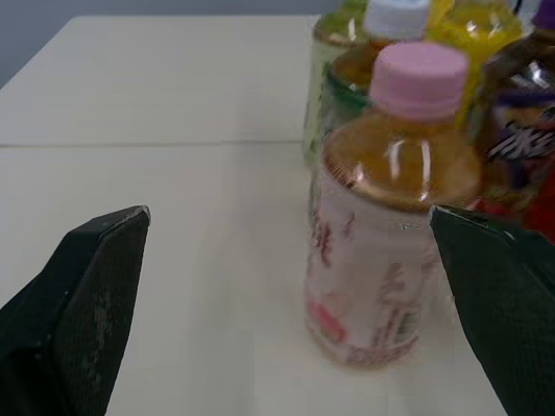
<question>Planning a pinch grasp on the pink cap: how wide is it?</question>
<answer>3.1 cm</answer>
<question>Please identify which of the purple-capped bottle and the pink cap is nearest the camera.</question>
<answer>The pink cap</answer>
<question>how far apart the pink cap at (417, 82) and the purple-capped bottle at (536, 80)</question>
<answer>12.5 cm</answer>
